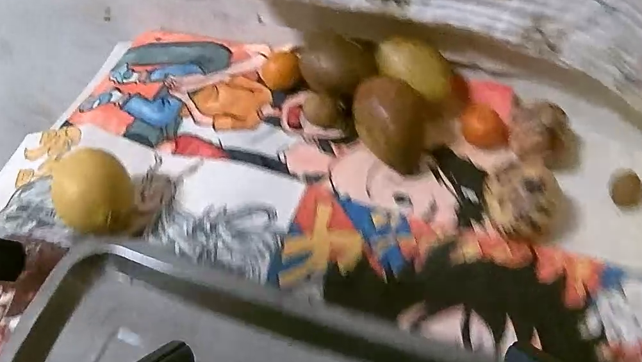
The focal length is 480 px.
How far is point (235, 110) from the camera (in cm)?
37.4
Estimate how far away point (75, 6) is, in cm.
43.9
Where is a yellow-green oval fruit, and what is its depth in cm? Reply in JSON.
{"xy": [92, 186], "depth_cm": 26.9}
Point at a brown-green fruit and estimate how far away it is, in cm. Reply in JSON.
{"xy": [391, 117], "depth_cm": 32.3}
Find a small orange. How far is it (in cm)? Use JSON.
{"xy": [484, 128], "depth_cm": 35.3}
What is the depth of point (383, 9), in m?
0.331
